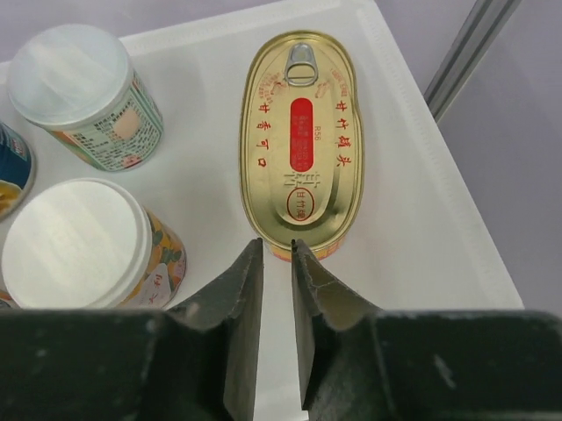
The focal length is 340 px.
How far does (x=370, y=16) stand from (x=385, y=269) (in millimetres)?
203

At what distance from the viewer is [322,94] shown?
212mm

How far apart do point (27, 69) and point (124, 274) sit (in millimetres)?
135

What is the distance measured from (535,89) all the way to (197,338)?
0.47m

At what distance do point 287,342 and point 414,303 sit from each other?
0.256ft

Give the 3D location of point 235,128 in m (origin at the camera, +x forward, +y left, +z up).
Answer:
(0.249, 0.033, 0.060)

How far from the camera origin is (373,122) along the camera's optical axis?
24.4 cm

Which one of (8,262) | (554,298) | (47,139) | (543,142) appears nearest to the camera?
(8,262)

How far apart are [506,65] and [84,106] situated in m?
0.46

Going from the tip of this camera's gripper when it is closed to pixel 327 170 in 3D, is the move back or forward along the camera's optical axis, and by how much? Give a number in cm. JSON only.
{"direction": "forward", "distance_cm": 4.5}

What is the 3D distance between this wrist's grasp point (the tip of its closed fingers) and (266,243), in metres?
0.04

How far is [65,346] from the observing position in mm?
31

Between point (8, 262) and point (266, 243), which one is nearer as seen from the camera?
point (8, 262)

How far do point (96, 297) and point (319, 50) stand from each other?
0.19 metres

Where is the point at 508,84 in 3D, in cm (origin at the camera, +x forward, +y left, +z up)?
(41.2, -27.7, 15.4)

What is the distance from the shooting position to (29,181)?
0.775 feet

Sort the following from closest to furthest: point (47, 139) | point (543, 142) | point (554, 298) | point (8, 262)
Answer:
point (8, 262) < point (47, 139) < point (543, 142) < point (554, 298)

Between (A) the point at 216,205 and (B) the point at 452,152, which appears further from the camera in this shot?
(B) the point at 452,152

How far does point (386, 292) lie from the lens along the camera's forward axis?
20.4 centimetres

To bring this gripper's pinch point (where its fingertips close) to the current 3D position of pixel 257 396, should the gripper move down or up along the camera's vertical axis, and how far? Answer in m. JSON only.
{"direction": "down", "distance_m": 0.085}

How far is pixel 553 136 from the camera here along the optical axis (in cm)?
36.8

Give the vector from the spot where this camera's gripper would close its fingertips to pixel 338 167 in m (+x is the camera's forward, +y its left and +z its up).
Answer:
(0.045, -0.034, 0.042)

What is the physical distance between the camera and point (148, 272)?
0.17 m

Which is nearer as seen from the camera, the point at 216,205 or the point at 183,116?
the point at 216,205

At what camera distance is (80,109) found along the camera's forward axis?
182 mm

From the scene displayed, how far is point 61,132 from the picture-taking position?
7.39 inches

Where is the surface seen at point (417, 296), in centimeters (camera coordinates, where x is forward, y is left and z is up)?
(20.3, -8.1, -5.0)
